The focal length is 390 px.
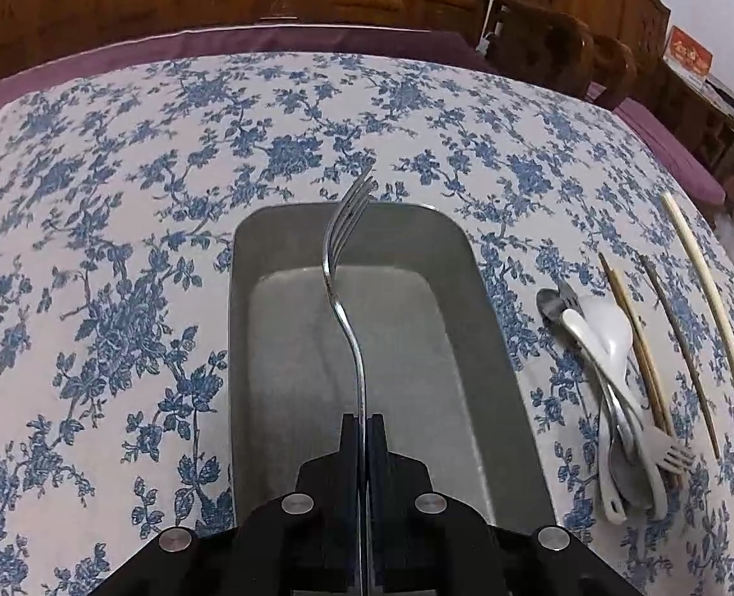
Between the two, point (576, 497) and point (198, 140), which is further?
point (198, 140)

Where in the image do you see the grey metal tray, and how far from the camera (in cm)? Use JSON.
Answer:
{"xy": [491, 354], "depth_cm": 18.4}

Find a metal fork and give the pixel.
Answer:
(357, 354)

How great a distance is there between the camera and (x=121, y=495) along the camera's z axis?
0.489 feet

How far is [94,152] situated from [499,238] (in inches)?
14.94

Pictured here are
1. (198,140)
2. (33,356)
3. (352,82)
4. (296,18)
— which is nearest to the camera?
(33,356)

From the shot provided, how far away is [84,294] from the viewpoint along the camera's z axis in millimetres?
209

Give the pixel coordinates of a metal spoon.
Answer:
[555, 303]

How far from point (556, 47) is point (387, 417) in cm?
82.6

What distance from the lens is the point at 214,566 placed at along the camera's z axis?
2.40 inches

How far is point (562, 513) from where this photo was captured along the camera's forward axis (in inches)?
6.96

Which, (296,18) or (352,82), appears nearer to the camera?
(352,82)

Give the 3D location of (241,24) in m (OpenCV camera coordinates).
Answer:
(-0.337, -0.756, 0.845)

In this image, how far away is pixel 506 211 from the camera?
12.40 inches

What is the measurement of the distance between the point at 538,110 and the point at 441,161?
26.5 centimetres

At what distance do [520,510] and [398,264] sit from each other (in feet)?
0.529

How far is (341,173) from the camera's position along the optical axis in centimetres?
30.9

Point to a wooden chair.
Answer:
(589, 17)

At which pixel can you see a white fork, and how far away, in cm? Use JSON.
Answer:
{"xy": [672, 457], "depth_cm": 20.1}

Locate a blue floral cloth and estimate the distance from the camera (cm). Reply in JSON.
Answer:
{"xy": [76, 276], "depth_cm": 21.5}

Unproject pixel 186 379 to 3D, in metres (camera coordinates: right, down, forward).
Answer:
(-0.097, 0.043, 0.192)

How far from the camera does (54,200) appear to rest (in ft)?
0.831

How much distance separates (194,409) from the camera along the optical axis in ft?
0.601
